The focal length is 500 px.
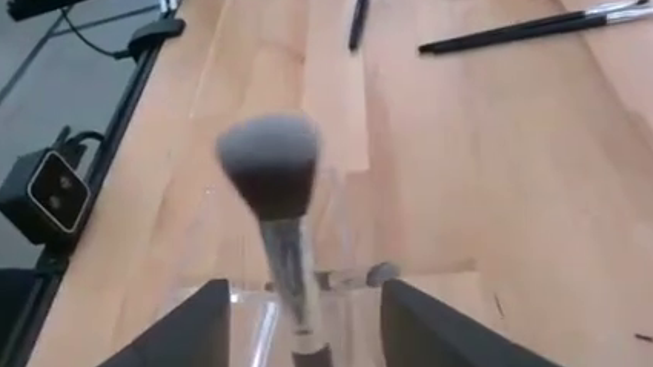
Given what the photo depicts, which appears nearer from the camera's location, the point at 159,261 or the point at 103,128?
the point at 159,261

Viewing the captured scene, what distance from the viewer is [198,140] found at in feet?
1.189

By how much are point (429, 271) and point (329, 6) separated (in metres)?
0.294

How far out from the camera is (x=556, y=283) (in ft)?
0.749

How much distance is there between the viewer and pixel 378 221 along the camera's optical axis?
0.897 feet

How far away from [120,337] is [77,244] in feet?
0.298

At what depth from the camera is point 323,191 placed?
298 mm

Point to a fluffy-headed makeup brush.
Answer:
(272, 168)

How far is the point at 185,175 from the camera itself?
33.8cm

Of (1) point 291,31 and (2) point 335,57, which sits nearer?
(2) point 335,57

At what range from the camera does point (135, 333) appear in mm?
253

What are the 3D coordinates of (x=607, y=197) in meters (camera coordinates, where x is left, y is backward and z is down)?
(-0.132, -0.255, 0.007)

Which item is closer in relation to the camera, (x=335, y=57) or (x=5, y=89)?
(x=335, y=57)

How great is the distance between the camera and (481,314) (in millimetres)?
225

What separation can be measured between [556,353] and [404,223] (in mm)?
93

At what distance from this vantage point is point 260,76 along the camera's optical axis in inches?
15.94

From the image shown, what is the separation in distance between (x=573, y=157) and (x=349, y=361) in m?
0.159

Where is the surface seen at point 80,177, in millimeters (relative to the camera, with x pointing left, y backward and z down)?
(174, -334, -5)
